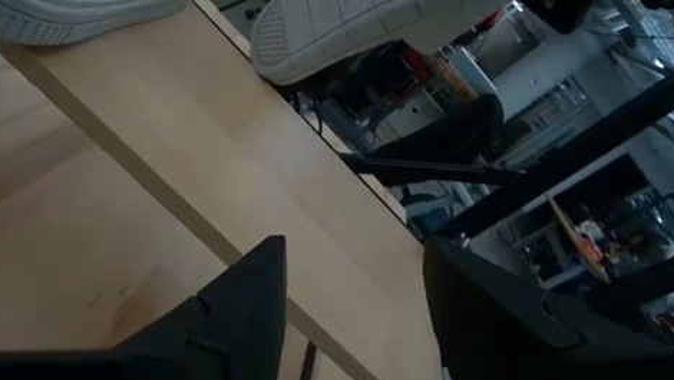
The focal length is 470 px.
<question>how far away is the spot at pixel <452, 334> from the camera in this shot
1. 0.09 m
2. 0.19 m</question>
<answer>1. 0.09 m</answer>
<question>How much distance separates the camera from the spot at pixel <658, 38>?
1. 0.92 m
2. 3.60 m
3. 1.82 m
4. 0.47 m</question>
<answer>2. 3.60 m</answer>
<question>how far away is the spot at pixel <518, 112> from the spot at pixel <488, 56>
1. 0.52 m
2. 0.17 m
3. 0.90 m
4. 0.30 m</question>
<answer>1. 0.52 m</answer>
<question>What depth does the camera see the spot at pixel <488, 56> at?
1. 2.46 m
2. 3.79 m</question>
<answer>2. 3.79 m</answer>
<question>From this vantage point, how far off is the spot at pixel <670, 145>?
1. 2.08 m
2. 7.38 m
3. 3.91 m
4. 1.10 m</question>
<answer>3. 3.91 m</answer>
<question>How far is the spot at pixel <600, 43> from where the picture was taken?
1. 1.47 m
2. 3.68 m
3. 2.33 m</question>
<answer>2. 3.68 m</answer>
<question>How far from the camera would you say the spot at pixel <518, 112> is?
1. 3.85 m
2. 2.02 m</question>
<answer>1. 3.85 m</answer>
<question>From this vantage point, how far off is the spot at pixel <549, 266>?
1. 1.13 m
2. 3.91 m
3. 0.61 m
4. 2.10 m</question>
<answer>2. 3.91 m</answer>
